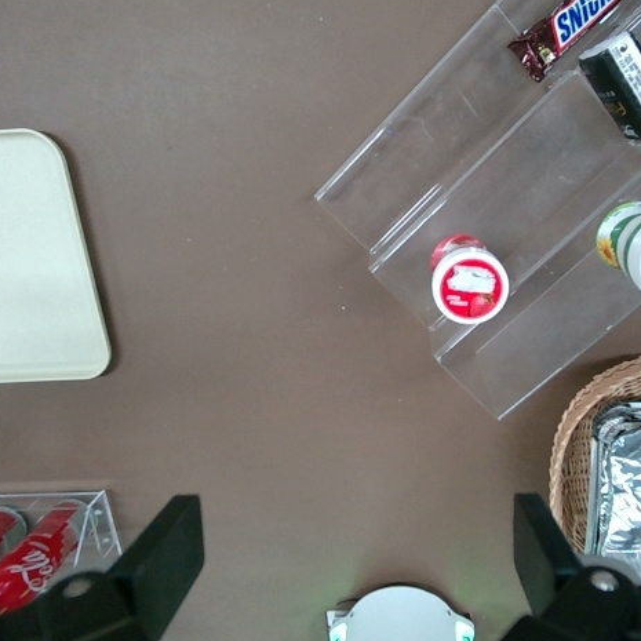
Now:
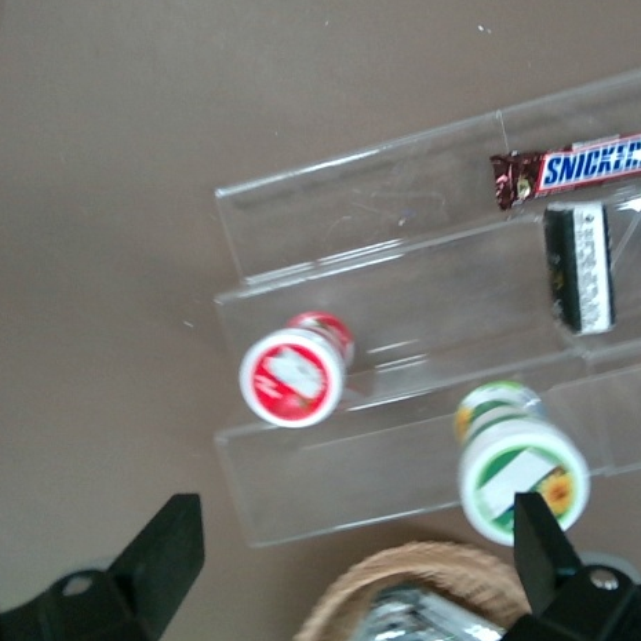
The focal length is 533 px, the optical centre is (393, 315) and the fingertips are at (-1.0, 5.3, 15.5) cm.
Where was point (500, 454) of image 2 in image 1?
out of view
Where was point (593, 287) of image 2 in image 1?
out of view
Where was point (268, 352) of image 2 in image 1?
[445, 276]
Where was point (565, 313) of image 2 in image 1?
[637, 131]
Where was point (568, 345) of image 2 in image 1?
out of view
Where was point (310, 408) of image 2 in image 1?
[494, 299]
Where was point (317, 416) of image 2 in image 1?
[502, 301]
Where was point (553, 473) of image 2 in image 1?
out of view
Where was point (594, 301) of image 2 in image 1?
out of view
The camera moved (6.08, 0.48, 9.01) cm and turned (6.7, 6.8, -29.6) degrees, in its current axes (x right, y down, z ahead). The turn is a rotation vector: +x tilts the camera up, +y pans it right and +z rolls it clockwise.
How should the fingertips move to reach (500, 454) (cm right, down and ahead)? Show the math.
Match in image 1: out of view, so can't triangulate
Depth ≈ 23.6 cm
Right of the camera = (x - centre x) × depth / focal length = (500 - 393) × 23.6 / 533 = 4.7 cm
Down from the camera = (y - centre y) × depth / focal length = (454 - 315) × 23.6 / 533 = 6.2 cm
Offset = (right, down, depth) - fingertips = (4.7, 6.2, 23.6) - (-1.0, 5.3, 15.5) = (5.7, 0.9, 8.1) cm
Between the fingers? no
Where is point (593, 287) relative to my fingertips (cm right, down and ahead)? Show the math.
Match in image 1: out of view, so can't triangulate
Depth ≈ 30.8 cm
Right of the camera = (x - centre x) × depth / focal length = (593 - 393) × 30.8 / 533 = 11.6 cm
Down from the camera = (y - centre y) × depth / focal length = (287 - 315) × 30.8 / 533 = -1.6 cm
Offset = (right, down, depth) - fingertips = (11.6, -1.6, 30.8) - (-1.0, 5.3, 15.5) = (12.6, -6.9, 15.3) cm
Between the fingers? no
